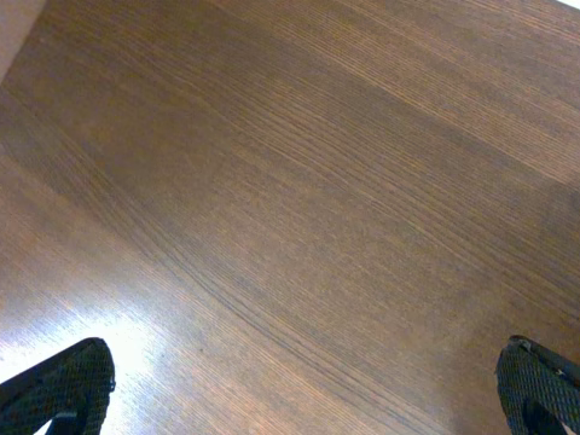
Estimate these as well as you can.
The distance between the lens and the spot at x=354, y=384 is 14 in.
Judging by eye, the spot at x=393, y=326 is 14 in from the camera.
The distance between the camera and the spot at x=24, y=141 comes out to 19 in.
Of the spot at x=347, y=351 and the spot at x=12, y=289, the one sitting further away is the spot at x=12, y=289.
